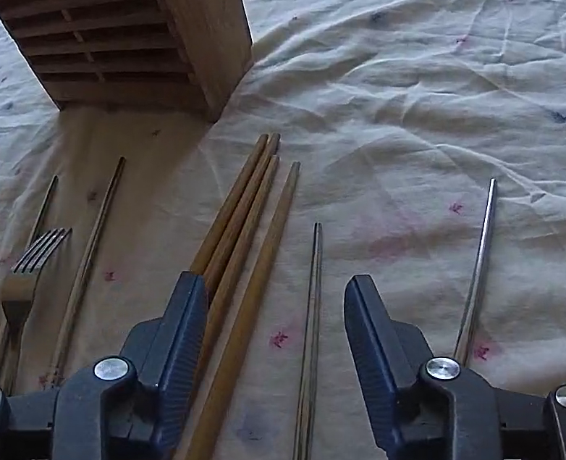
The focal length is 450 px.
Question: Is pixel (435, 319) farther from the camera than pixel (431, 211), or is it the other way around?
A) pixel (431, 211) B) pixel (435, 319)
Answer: A

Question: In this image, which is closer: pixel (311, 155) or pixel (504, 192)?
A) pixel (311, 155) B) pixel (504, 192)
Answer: B

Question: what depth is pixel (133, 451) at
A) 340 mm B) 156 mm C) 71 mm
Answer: C

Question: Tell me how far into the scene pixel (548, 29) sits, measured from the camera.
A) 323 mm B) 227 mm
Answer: B

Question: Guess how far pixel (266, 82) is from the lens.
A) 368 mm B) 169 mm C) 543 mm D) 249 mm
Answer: D

